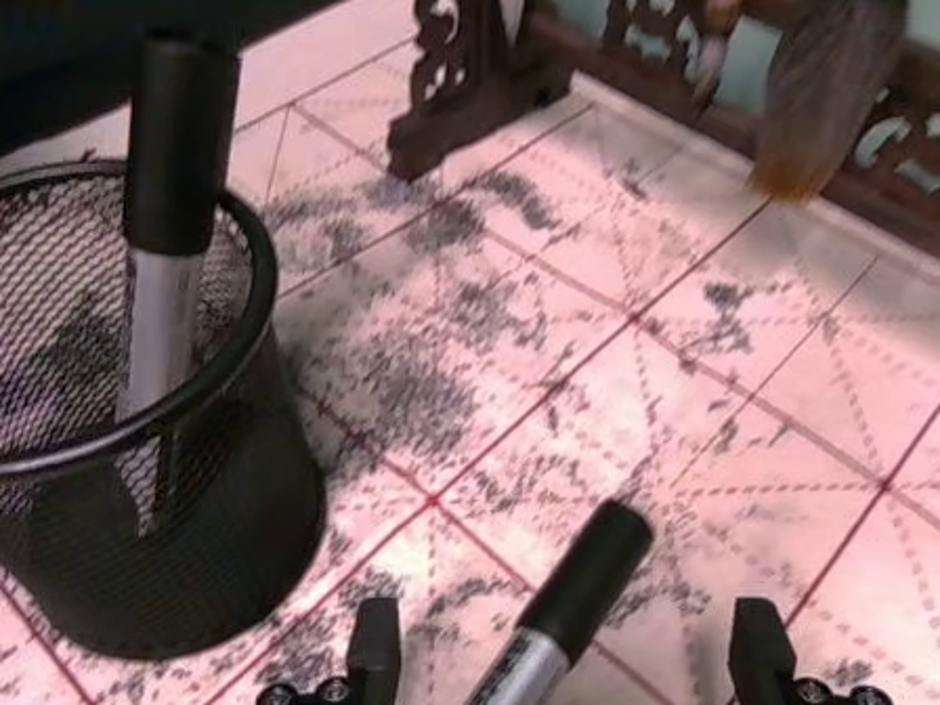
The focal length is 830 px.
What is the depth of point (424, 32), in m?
0.313
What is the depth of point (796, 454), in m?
0.265
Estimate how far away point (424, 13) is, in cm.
30.7
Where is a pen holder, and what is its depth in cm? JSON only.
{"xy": [22, 479], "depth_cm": 14.2}
